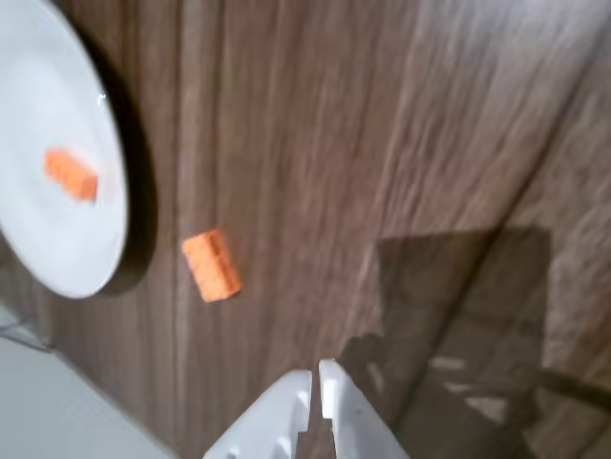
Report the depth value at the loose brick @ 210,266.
Close to 16.7 centimeters.
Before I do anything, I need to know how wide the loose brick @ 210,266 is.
2.2 centimeters or so.
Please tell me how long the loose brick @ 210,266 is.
It's 3.5 centimeters long.
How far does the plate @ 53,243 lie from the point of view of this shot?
25.6 centimeters, roughly.
